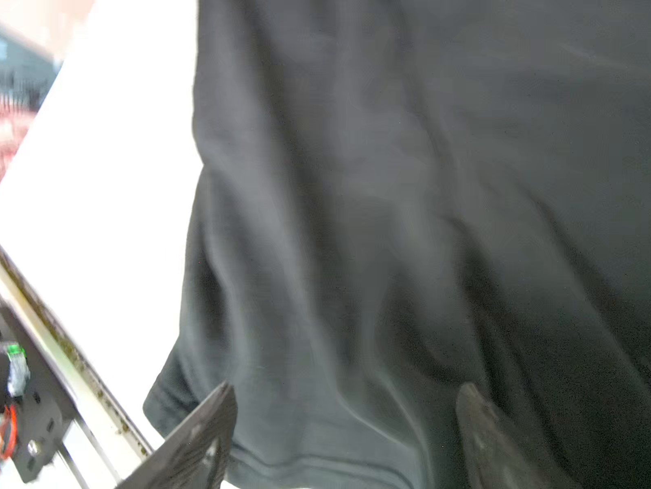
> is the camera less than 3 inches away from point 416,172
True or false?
False
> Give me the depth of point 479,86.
Around 5.9 inches
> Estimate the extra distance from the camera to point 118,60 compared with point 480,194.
Around 9.0 inches
